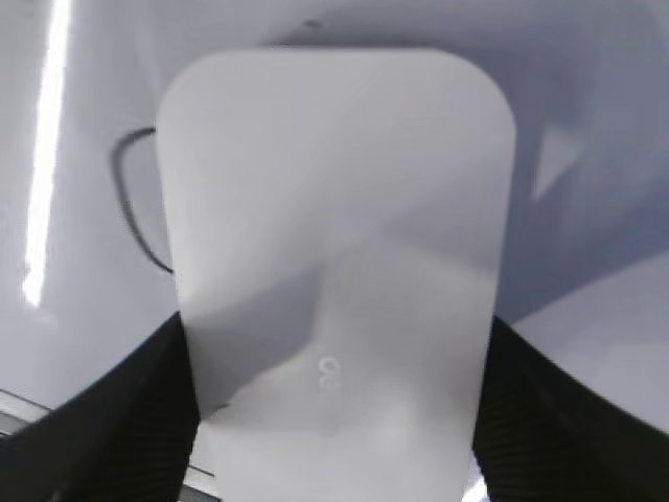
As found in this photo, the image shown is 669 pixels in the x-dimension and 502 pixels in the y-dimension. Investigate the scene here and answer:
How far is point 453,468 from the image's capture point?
4.52 inches

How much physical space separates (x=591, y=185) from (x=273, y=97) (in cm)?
6.8

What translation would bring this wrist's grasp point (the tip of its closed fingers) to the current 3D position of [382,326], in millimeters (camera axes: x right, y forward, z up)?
(10, -23, 7)

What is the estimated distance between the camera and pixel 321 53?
79mm

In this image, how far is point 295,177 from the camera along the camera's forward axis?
8.7 cm

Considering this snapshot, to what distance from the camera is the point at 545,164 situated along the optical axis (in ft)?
0.346

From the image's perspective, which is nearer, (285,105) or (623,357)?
(285,105)

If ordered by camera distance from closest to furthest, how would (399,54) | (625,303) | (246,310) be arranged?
(399,54) → (246,310) → (625,303)

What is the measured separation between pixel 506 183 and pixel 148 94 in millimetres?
77

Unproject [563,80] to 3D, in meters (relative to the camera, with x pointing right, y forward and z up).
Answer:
(0.043, 0.097, 0.028)

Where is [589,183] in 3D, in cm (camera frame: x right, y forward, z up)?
(5.2, 10.6, 1.0)

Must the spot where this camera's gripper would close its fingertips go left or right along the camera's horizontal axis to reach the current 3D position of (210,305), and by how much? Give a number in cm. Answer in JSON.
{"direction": "left", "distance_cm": 2.3}

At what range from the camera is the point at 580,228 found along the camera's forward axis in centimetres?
11.1

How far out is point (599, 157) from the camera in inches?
4.05

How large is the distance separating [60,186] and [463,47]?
101mm

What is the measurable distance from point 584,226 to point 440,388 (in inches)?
1.83

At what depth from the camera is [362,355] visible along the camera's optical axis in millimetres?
101

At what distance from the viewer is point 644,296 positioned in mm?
117

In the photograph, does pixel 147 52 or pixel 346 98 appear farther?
pixel 147 52

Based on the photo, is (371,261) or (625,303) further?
(625,303)

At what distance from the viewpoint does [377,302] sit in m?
0.096

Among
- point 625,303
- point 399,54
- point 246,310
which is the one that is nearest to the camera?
point 399,54

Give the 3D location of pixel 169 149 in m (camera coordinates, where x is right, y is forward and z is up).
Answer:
(-0.028, 0.087, 0.014)

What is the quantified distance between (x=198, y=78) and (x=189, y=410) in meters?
0.065

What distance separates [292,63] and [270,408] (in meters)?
0.071

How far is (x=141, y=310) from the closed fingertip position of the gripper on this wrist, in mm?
59

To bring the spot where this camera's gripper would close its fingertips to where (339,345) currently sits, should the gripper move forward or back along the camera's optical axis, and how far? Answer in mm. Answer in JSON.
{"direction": "back", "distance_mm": 21}
